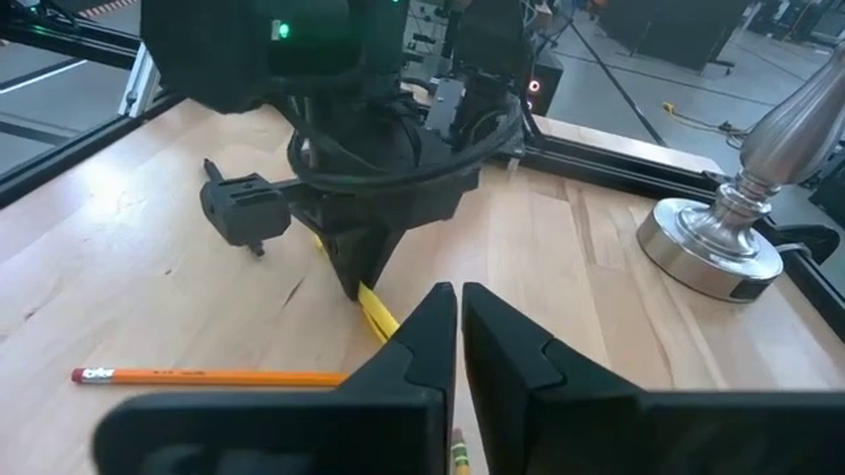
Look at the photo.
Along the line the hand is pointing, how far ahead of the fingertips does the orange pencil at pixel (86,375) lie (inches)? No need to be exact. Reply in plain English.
Measured along the approach axis, the fingertips are short of the orange pencil at pixel (86,375) by 4 inches.

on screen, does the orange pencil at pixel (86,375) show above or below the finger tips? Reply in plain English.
The orange pencil at pixel (86,375) appears below the finger tips in the picture.

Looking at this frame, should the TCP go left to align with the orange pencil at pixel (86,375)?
Yes

